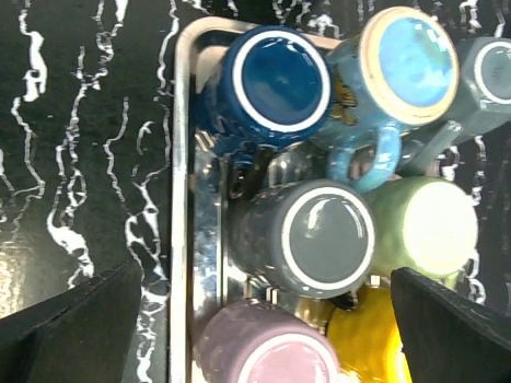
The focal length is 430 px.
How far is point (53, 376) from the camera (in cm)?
8.6
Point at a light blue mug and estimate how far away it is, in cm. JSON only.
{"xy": [395, 72], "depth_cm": 28.7}
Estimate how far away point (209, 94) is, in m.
0.309
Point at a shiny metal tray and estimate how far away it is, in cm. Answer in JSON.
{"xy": [205, 280], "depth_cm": 34.8}
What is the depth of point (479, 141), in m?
0.466
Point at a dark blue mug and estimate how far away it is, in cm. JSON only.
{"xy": [266, 99], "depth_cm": 28.5}
